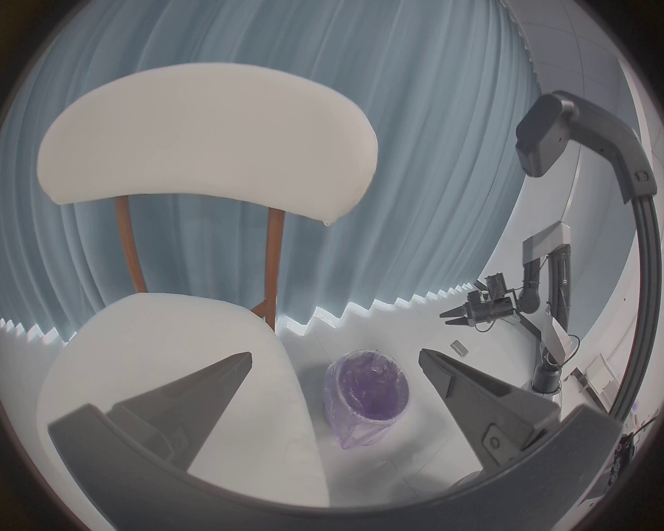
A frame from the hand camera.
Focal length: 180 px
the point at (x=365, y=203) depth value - 67 cm
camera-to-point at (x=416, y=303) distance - 131 cm
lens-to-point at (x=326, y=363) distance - 71 cm
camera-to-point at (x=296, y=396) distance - 20 cm
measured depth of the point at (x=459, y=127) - 59 cm
